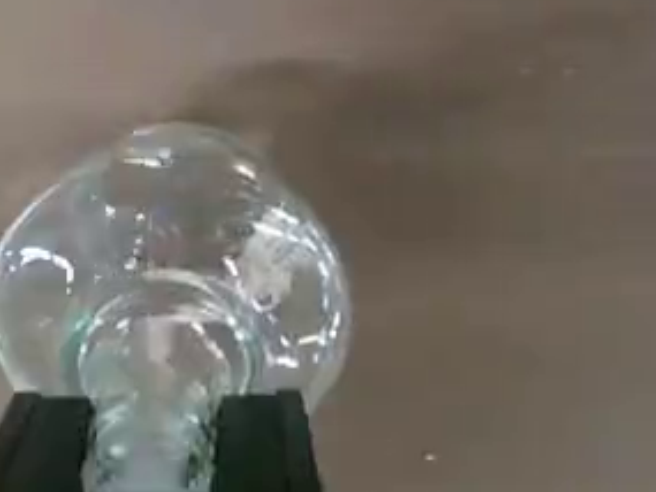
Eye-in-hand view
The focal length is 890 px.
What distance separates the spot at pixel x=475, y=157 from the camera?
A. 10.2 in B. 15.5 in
A. 10.2 in
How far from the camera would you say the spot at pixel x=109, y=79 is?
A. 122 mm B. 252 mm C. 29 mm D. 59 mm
B. 252 mm
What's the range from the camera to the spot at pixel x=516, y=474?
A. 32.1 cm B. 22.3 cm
A. 32.1 cm
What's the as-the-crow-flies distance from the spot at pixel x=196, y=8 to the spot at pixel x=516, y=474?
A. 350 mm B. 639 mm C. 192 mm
C. 192 mm
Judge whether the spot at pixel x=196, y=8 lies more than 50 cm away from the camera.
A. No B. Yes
A. No
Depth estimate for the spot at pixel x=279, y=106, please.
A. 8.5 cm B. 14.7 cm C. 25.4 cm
C. 25.4 cm
